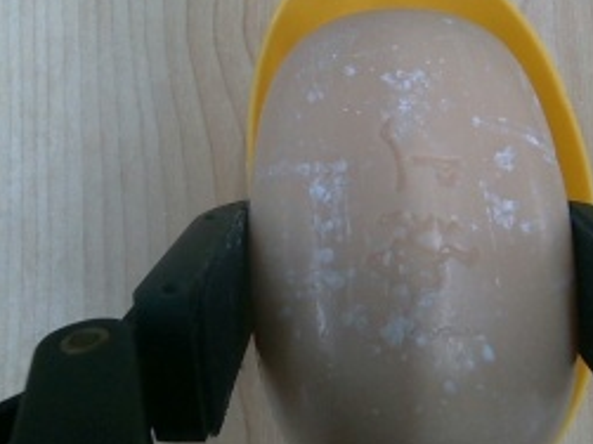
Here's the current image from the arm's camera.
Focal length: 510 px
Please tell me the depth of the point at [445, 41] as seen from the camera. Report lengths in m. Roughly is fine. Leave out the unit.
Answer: 0.08
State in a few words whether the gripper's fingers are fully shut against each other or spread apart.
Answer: spread apart, one on each side
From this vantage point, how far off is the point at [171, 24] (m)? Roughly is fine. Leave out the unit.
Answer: 0.17
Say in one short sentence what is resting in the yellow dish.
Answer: A smooth, oval beige object with whitish marks is resting in the yellow dish.
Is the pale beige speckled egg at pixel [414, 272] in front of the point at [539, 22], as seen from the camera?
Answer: yes
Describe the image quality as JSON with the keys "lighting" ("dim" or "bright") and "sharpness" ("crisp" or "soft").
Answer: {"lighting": "dim", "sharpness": "soft"}
